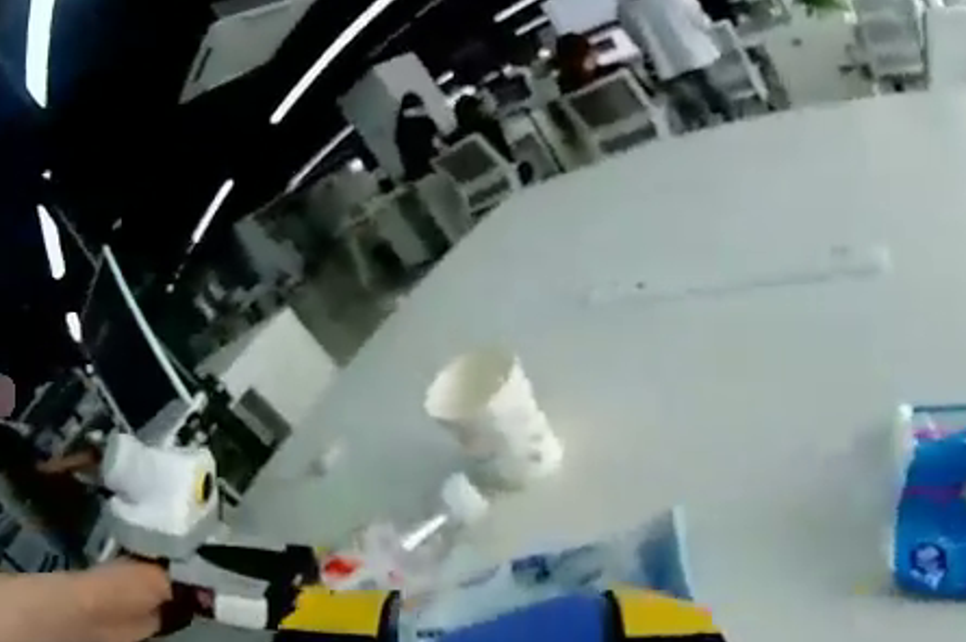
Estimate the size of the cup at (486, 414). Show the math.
Physical size ≈ 10.1 cm
Opposite edges: (458, 358), (523, 485)
Apparent size = √((523 - 458)² + (485 - 358)²) = 143 px
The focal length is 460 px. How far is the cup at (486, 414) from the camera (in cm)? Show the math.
Depth = focal length × physical size / apparent size = 460 × 10.1 / 143 = 32.5 cm
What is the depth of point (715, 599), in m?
0.18
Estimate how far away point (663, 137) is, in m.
2.14
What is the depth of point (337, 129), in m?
4.04
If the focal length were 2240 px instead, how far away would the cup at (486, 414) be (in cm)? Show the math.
Depth = focal length × physical size / apparent size = 2240 × 10.1 / 143 = 158.2 cm
